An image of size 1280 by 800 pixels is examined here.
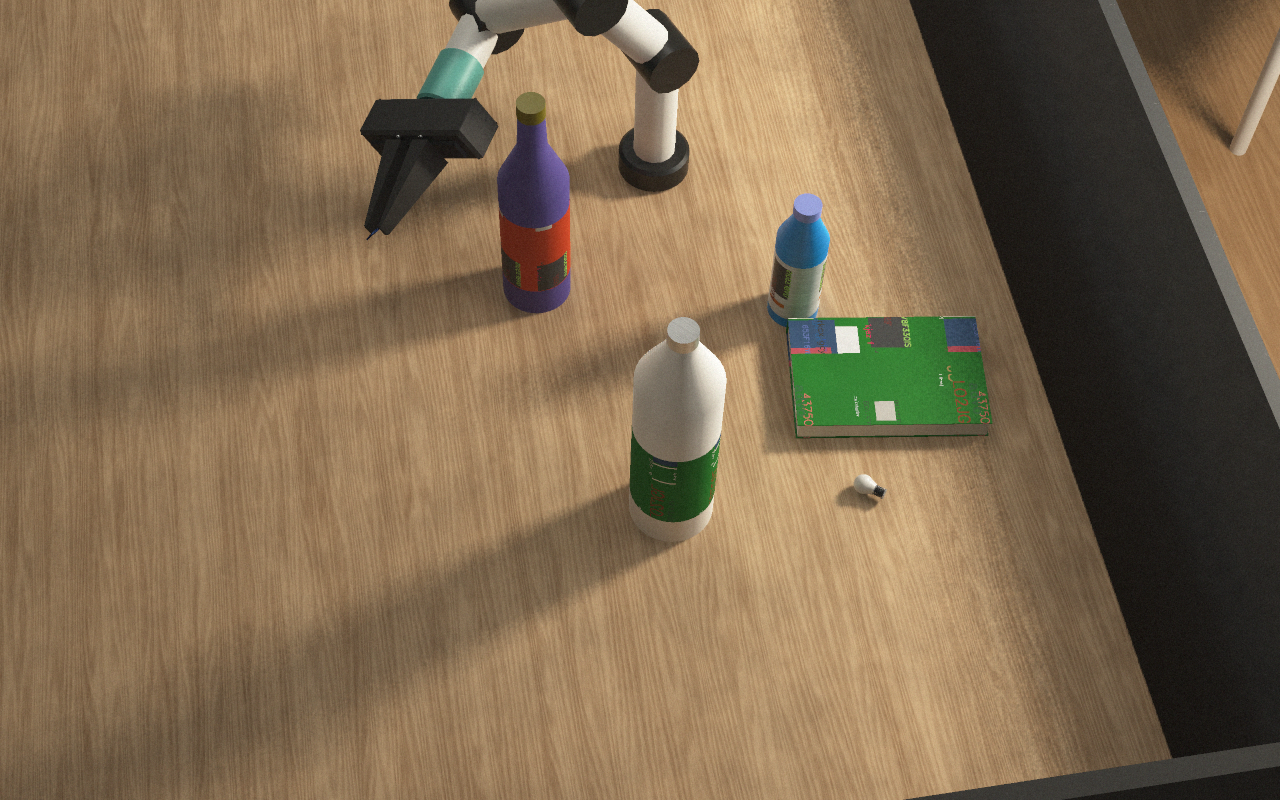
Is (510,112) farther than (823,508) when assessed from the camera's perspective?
Yes

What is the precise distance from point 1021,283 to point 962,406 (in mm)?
531

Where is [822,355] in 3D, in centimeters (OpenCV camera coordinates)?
(19.9, -4.9, 207.1)

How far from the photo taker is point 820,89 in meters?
2.326

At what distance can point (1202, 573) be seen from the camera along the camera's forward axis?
203.9cm

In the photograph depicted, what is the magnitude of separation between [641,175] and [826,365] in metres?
0.331

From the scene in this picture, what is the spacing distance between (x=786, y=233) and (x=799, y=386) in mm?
166

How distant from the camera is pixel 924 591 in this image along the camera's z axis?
1.940m

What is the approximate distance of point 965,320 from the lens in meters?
2.103

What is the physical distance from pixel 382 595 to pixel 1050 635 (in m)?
0.676

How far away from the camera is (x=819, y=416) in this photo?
2.026m

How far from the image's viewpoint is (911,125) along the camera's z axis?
2296 millimetres

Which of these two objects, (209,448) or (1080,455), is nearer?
(209,448)

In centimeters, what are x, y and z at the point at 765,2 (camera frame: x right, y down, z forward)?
(15.9, -50.4, 240.8)

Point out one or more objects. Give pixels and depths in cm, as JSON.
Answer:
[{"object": "bulb", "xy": [868, 486], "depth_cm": 198.8}, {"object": "book", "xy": [887, 377], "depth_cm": 205.7}]

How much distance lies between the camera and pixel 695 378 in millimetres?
1756

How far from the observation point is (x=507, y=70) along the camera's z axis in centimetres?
233.1

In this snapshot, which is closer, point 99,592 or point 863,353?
point 99,592
